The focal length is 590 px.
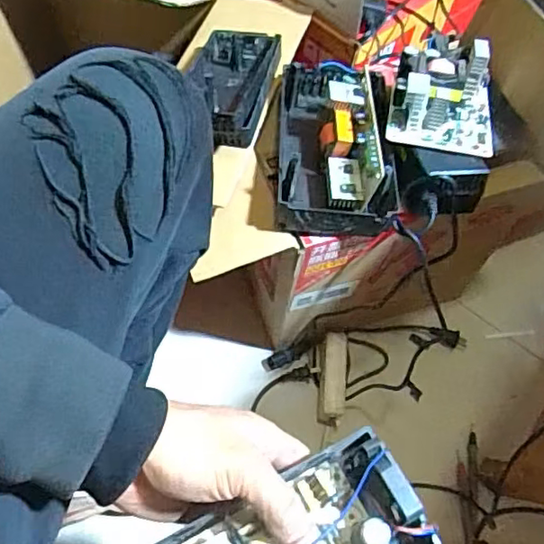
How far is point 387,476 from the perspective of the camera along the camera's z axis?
0.343 meters

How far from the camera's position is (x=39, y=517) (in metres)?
0.344

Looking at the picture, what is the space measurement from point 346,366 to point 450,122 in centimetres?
35.1

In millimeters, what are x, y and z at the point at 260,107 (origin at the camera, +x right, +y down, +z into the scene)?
(-13, -183, 664)

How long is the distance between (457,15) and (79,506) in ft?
2.907

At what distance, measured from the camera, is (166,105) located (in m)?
0.367

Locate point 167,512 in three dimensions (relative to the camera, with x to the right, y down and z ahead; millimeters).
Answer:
(-63, 146, 356)

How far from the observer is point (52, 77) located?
14.51 inches

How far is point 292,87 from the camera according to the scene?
69.9 centimetres

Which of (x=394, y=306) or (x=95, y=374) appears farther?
(x=394, y=306)

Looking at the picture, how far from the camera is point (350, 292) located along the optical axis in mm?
756

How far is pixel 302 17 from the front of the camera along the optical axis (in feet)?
2.581

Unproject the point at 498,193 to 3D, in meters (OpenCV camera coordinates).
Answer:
(0.259, -0.090, 0.685)

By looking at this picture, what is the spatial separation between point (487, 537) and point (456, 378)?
0.715 ft

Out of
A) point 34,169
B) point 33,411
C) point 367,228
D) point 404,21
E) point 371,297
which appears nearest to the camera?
point 33,411

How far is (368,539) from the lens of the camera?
13.38 inches

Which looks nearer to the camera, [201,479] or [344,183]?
[201,479]

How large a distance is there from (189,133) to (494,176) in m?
0.432

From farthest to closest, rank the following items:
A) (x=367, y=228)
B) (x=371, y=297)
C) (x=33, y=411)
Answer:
(x=371, y=297) → (x=367, y=228) → (x=33, y=411)

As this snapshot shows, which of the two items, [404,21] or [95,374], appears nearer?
[95,374]

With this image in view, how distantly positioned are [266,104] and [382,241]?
0.692 feet

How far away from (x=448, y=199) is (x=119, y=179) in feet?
1.253

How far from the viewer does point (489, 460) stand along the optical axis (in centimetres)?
79.2
